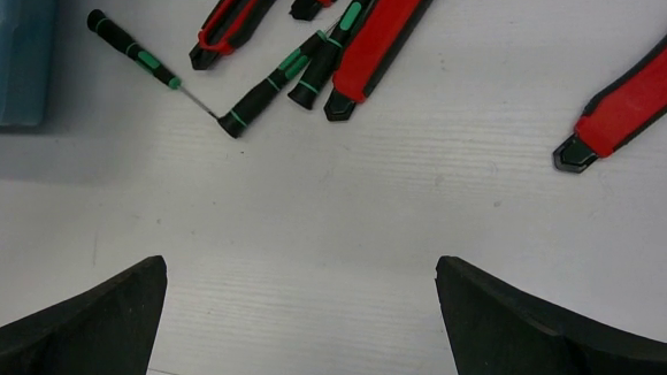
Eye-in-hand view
Tell me how far into the scene the black-and-green screwdriver seen at (100, 24) sits, measured from the camera. Roughly is fine. Reply in plain English.
Around 36 centimetres.
How far in the gripper's pointing direction does the handle seen at (317, 74) lie beyond the fingertips? Roughly is fine. Reply in plain English.
Roughly 18 centimetres ahead of the tips.
Is the black-and-green screwdriver seen at (100, 24) leftwards compared to the claw?
Yes
